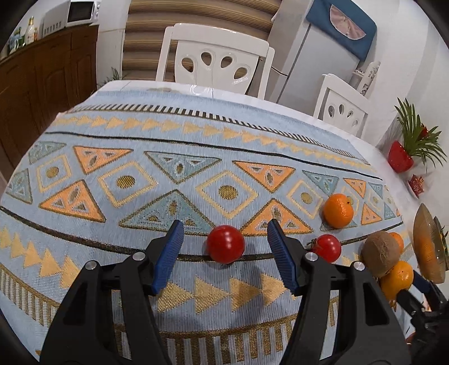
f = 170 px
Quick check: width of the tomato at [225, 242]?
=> About 2.7 cm
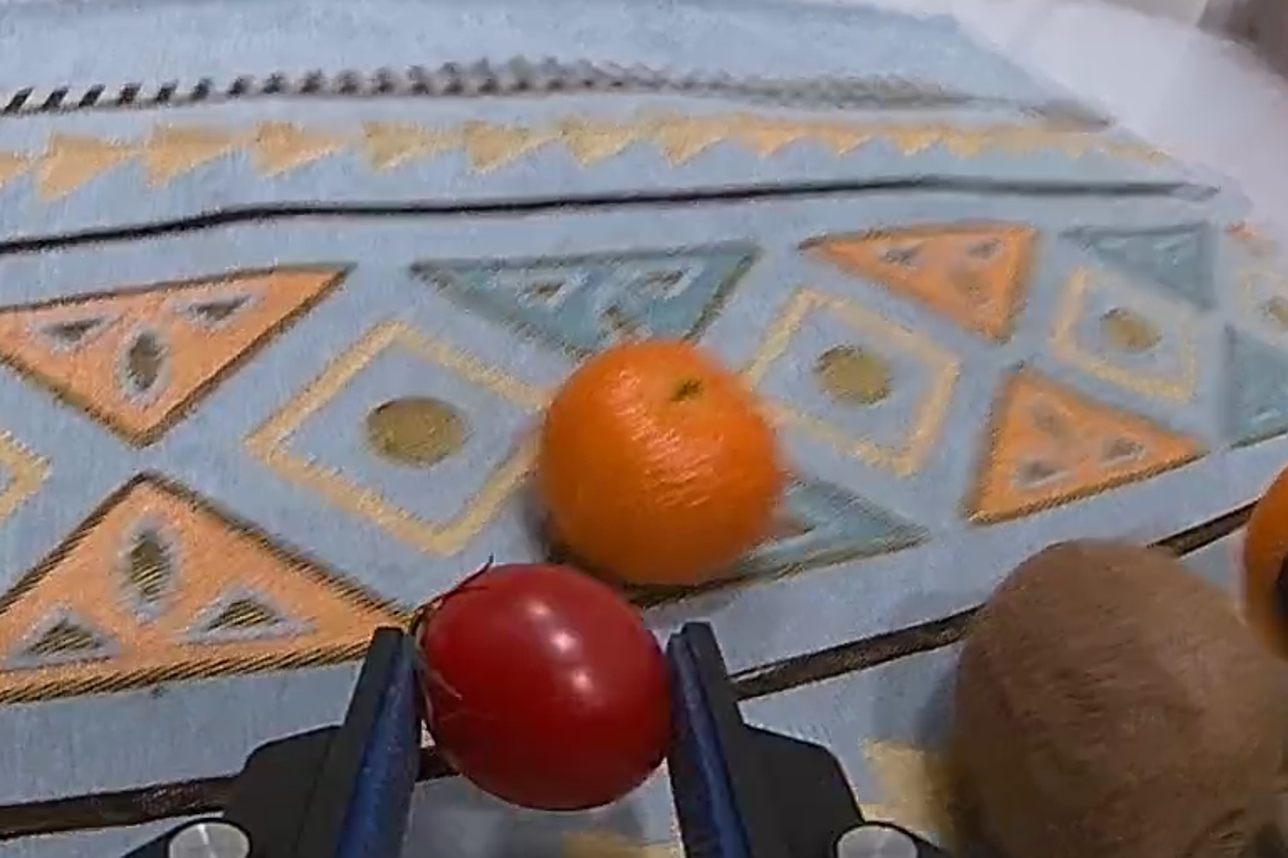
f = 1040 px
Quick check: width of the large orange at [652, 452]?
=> About 3.9 cm
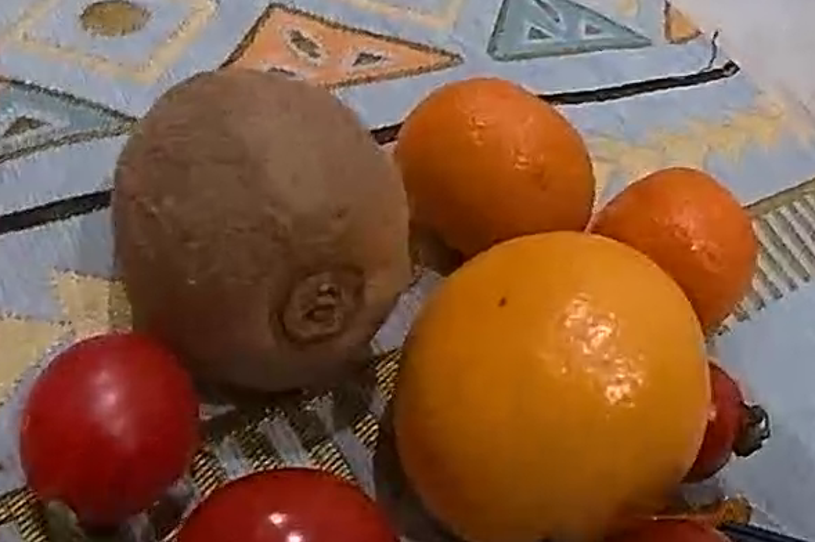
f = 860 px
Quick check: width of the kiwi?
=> About 4.7 cm
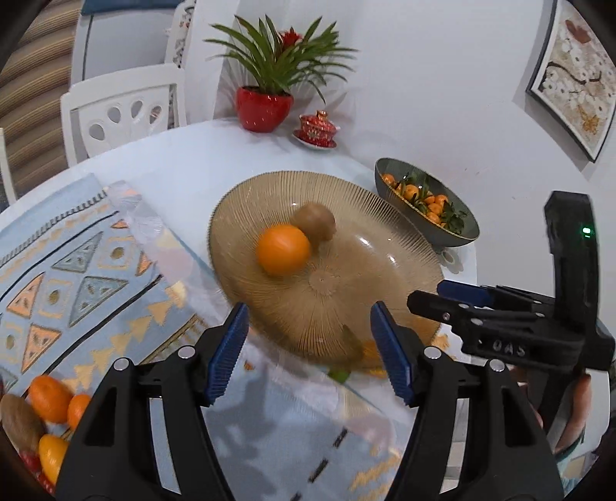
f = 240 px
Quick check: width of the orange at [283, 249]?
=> About 5.7 cm
